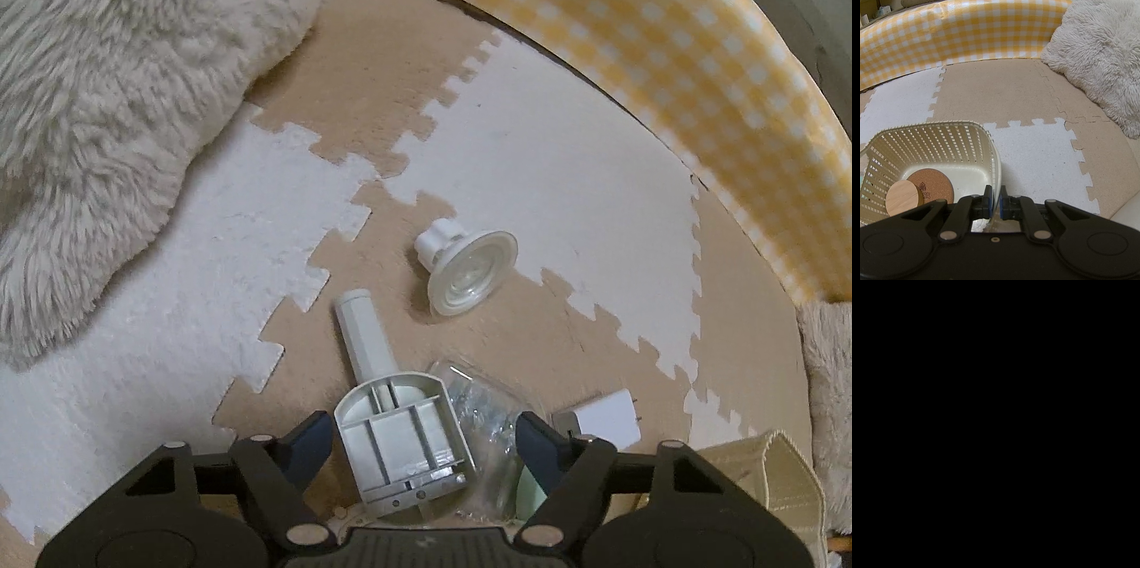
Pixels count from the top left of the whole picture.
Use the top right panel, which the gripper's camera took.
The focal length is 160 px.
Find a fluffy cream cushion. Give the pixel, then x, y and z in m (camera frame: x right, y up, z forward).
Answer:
(1111, 60), at (0.231, 0.168, 0.241)

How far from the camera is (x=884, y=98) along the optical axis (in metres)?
0.40

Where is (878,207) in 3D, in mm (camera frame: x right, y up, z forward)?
(-184, -99, 174)

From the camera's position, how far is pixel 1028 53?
1.514 feet

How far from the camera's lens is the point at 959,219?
2.49 inches

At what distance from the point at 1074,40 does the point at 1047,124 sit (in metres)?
0.23

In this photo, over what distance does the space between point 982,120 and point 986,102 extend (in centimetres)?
5.5

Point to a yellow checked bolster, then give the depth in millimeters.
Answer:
(941, 32), 354 millimeters

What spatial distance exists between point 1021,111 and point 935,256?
1.013 ft

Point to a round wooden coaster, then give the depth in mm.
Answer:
(904,200), 195 mm

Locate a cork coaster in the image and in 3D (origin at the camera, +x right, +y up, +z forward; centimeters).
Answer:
(933, 183), at (-10.4, -6.6, 22.8)

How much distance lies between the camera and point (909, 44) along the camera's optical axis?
361mm

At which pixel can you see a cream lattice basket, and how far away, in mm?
(924, 140), 206 mm

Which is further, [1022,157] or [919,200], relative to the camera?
[1022,157]

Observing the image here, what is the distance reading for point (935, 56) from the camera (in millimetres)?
430

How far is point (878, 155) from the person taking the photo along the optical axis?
0.641 ft

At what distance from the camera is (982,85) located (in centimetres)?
38.5

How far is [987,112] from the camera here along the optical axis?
327 millimetres

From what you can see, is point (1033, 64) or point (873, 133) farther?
point (1033, 64)

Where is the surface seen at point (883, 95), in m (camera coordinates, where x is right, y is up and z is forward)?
(-0.379, 0.152, 0.409)

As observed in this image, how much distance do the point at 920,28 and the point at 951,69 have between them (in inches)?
6.60

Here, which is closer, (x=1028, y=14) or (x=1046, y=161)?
(x=1046, y=161)
